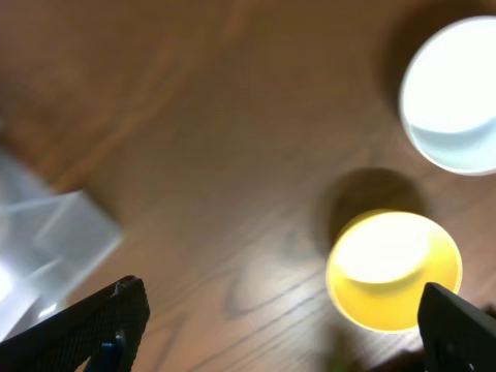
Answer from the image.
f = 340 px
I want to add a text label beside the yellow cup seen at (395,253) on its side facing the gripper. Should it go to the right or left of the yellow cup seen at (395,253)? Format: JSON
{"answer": "left"}
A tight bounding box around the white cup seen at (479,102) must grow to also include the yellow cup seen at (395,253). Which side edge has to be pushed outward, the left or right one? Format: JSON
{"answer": "left"}
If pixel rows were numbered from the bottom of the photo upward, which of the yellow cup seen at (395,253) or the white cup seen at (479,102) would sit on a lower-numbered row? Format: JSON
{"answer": "the yellow cup"}
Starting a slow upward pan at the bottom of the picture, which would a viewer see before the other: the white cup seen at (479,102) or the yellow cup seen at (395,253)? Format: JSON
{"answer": "the yellow cup"}
